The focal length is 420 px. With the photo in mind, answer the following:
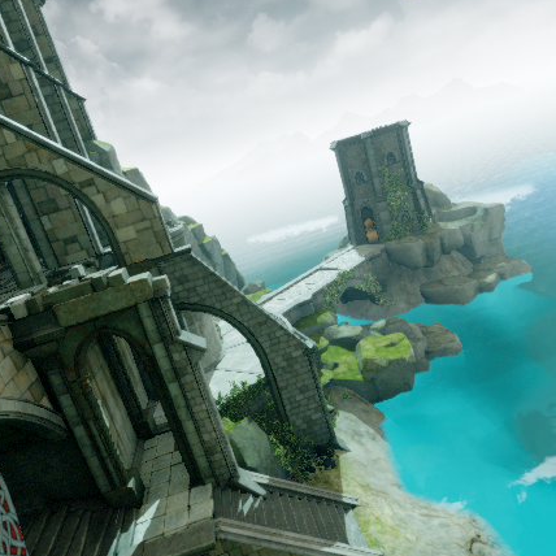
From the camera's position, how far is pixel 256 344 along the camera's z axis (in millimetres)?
18387

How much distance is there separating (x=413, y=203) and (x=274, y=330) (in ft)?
81.5

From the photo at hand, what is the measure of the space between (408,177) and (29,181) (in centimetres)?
2999

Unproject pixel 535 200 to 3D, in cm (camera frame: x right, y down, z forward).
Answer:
(4795, -1462, 8024)

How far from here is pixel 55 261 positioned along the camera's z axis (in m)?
19.9

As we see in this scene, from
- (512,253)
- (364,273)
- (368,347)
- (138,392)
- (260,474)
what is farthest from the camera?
(512,253)

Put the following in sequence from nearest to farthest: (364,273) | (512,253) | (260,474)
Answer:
1. (260,474)
2. (364,273)
3. (512,253)

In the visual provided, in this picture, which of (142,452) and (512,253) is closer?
(142,452)

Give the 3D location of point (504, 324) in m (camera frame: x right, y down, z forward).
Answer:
(18.28, 3.67, 35.04)

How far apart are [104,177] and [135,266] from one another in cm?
369

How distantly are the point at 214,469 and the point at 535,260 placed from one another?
56.6m

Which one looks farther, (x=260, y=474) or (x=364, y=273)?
(x=364, y=273)

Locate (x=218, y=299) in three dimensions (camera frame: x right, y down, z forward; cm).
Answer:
(-255, 88, 1753)

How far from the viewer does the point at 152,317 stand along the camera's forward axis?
43.2 ft

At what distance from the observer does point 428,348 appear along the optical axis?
27.7 meters

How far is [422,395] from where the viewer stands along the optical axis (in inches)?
1032

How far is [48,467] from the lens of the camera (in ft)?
46.5

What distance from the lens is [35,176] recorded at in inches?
597

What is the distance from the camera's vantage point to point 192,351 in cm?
1372

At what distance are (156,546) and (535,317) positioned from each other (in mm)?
35595

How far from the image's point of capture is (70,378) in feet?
43.3

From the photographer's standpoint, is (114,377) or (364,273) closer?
(114,377)

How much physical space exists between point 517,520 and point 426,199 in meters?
29.4
